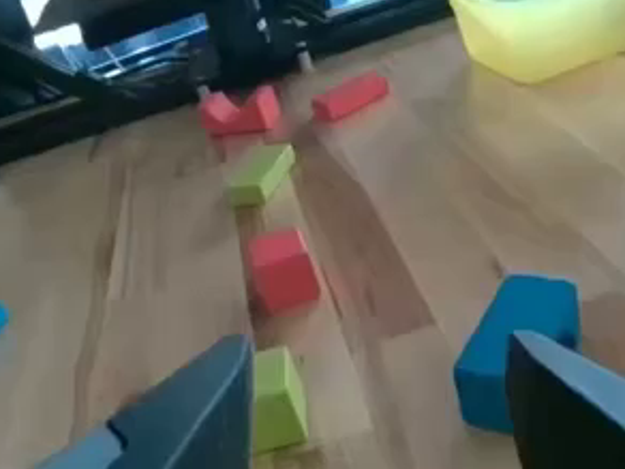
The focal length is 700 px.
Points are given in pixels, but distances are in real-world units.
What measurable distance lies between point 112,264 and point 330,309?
181mm

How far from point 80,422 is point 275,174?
0.225m

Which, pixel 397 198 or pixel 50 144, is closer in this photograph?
pixel 397 198

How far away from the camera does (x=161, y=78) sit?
0.739m

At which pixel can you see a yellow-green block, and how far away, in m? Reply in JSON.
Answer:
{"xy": [275, 397], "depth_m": 0.278}

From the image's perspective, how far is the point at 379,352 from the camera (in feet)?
1.067

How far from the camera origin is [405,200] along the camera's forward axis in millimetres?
437

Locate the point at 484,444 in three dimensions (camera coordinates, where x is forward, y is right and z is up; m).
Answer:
(0.266, 0.066, -0.081)

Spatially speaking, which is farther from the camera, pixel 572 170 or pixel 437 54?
pixel 437 54

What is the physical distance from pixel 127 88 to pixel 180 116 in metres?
0.078

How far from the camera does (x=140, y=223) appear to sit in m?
0.512

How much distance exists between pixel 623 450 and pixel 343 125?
0.505 metres

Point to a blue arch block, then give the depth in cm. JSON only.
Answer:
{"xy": [512, 311], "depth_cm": 27.9}

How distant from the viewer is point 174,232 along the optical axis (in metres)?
0.487

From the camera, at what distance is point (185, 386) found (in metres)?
0.084

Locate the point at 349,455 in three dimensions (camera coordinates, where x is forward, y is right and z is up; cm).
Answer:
(27.9, 1.5, -8.9)

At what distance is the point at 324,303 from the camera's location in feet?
1.212

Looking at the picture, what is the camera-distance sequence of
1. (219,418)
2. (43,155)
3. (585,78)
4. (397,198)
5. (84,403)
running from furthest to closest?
(43,155) > (585,78) > (397,198) > (84,403) > (219,418)

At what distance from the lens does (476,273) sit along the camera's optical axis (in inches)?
14.00
